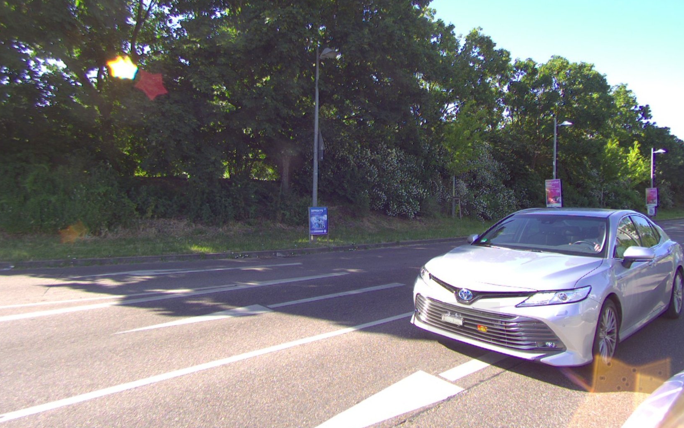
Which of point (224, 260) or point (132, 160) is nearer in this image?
point (224, 260)

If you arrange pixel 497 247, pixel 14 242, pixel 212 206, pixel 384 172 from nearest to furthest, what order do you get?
pixel 497 247, pixel 14 242, pixel 212 206, pixel 384 172

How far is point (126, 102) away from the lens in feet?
36.3

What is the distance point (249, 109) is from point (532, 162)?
1065 inches

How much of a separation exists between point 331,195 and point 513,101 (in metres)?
16.1

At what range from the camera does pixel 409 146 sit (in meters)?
24.1

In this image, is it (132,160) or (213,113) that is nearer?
(213,113)

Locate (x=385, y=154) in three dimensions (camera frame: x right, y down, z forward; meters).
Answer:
(2.44, -3.27, 23.47)

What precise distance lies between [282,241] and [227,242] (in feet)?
5.68

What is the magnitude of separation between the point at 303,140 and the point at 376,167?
264 inches

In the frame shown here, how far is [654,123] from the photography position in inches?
1896

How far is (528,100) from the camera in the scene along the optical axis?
2902 centimetres

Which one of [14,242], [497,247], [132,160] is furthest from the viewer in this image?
[132,160]

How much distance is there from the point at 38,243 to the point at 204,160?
4943mm

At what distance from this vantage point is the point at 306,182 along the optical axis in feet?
61.2

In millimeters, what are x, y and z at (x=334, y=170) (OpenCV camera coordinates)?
(-373, -2019, 20037)

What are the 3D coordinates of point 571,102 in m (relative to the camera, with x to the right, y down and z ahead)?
(15.21, -7.08, 27.89)

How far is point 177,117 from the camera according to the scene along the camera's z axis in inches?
454

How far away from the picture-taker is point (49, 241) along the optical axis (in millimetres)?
10802

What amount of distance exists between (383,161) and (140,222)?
12.5 meters

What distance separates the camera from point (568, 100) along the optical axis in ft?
91.0

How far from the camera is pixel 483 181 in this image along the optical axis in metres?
27.0

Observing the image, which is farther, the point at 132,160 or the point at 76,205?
the point at 132,160
